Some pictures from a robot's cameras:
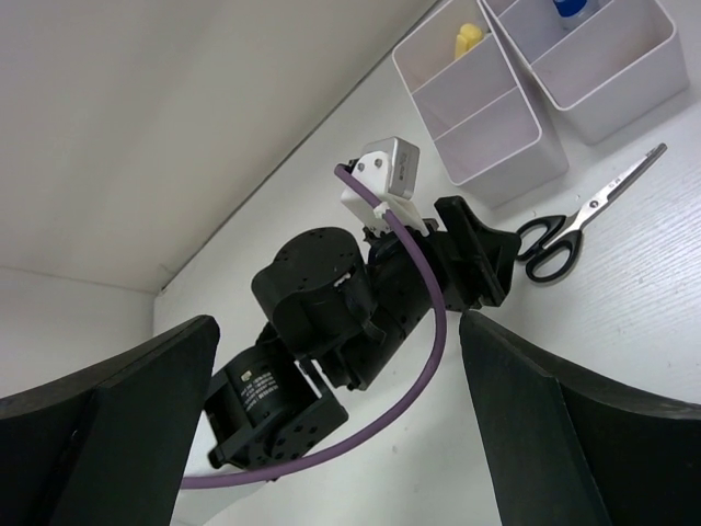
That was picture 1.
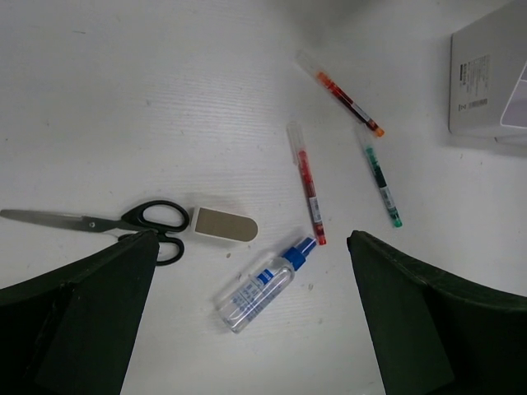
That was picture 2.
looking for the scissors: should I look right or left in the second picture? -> left
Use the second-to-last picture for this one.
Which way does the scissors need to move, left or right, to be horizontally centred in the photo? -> left
